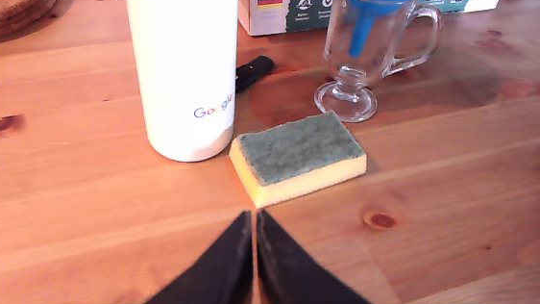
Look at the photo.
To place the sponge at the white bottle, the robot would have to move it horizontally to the left in the image.
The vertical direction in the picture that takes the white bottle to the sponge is down.
